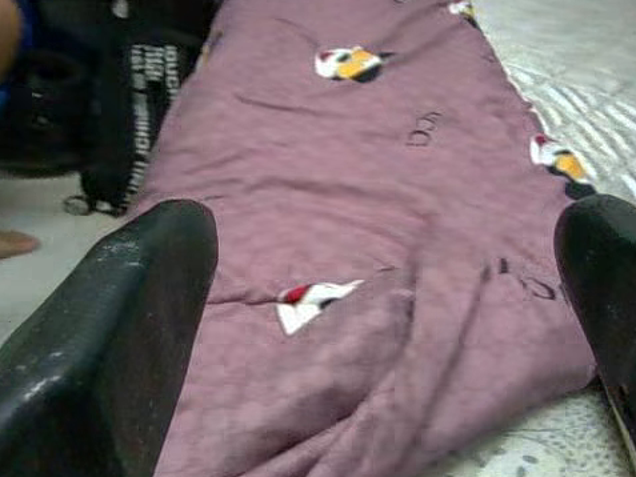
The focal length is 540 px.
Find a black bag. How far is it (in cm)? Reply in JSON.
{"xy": [136, 88], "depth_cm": 106.9}
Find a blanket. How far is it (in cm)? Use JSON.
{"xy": [388, 317], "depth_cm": 30.5}
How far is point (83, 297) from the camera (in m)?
0.064
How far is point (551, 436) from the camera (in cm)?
33.3
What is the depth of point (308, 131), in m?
0.597
